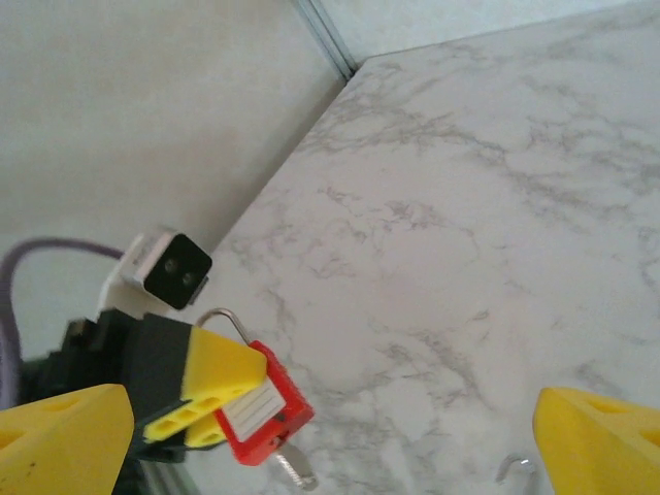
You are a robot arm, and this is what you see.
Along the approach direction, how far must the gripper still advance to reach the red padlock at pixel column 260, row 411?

Something like 0.070 m.

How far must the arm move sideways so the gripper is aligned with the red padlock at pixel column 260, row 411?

From here, 0.034 m left.

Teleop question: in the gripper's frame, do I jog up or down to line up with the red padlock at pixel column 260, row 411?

Shift down.

